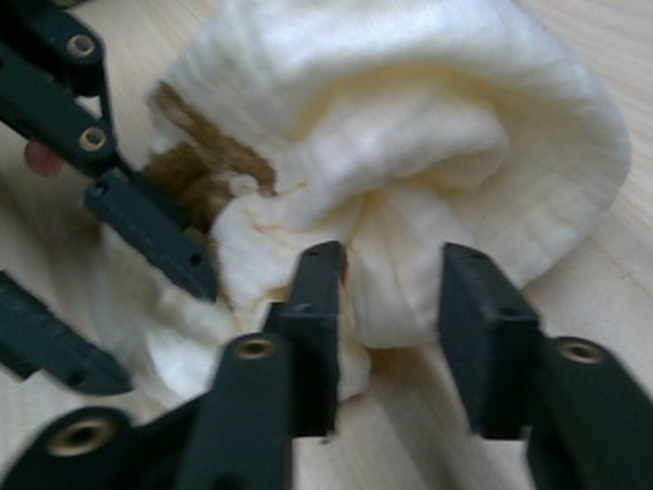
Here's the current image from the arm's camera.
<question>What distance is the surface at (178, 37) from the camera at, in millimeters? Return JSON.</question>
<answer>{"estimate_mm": 231}</answer>
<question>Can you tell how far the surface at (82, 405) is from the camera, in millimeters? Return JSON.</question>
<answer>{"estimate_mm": 134}</answer>
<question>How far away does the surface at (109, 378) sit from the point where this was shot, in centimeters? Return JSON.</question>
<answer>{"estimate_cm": 10.3}</answer>
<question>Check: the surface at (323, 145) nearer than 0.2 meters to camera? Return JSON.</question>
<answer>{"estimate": true}</answer>
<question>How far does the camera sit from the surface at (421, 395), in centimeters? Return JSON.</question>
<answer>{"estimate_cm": 11.6}</answer>
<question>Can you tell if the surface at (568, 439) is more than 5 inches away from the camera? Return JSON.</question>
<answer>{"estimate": false}</answer>
